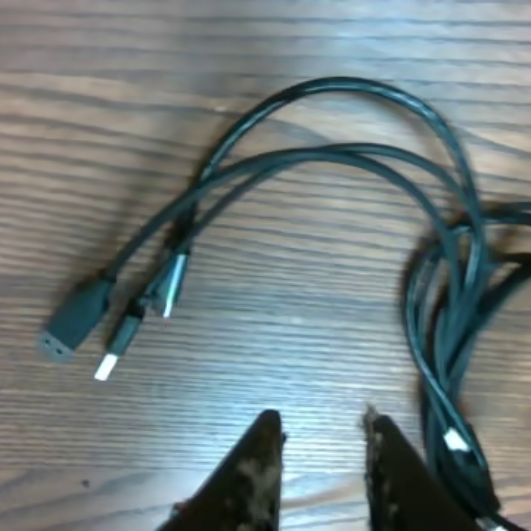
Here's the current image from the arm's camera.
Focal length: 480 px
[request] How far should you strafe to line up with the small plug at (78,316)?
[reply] 9.3 centimeters left
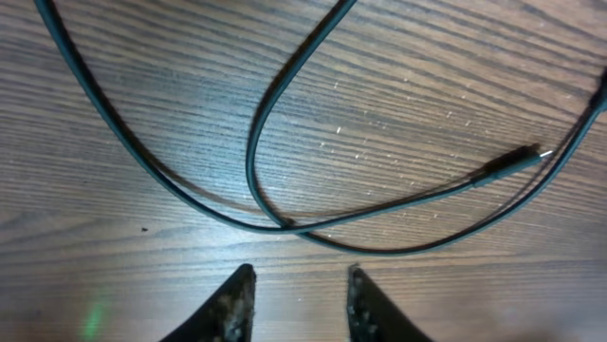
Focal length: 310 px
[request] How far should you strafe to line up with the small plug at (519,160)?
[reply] 12.0 centimeters right
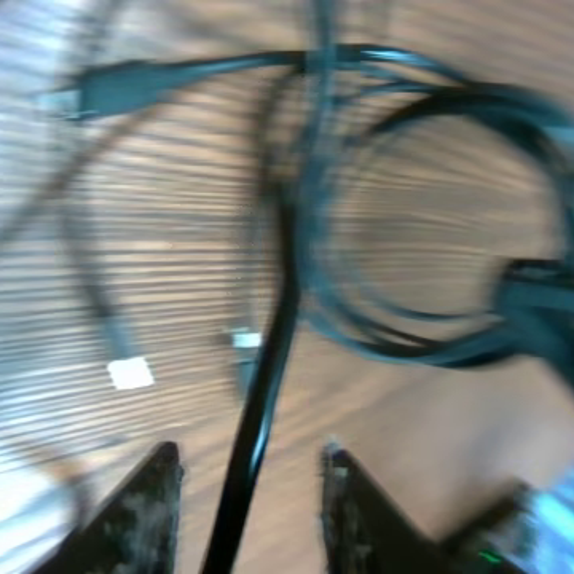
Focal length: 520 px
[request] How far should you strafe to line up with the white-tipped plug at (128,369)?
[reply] 4.7 centimeters left
